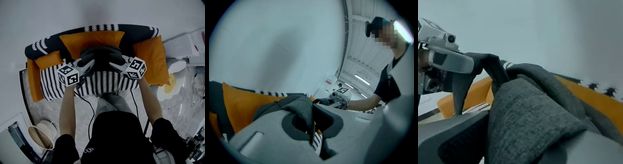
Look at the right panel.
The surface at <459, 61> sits 166 mm from the camera.
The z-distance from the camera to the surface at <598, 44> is 352 mm.
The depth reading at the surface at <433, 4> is 1153 mm.
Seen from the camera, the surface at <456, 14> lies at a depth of 1367 mm.
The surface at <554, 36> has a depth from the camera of 467 mm.
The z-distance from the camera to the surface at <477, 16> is 900 mm.
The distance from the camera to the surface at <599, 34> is 331 mm.
